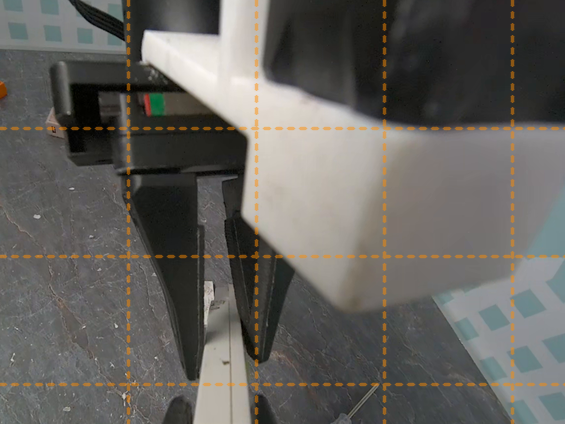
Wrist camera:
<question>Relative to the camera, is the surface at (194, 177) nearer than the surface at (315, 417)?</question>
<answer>Yep</answer>
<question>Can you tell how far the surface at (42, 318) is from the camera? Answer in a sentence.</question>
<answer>The range from the camera to the surface at (42, 318) is 31.7 cm.</answer>
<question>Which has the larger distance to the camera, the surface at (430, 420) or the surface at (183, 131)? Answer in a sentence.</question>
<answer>As for the surface at (430, 420) and the surface at (183, 131), the farther away is the surface at (430, 420).</answer>
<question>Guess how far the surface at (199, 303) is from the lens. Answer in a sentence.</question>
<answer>Along the camera's viewing axis, the surface at (199, 303) is 11.5 cm out.</answer>
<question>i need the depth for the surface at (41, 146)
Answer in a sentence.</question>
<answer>The picture puts the surface at (41, 146) at a depth of 43.5 cm.</answer>
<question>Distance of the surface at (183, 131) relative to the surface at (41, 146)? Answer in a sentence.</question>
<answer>Going straight from the surface at (41, 146) to the surface at (183, 131) covers 47.3 cm.</answer>
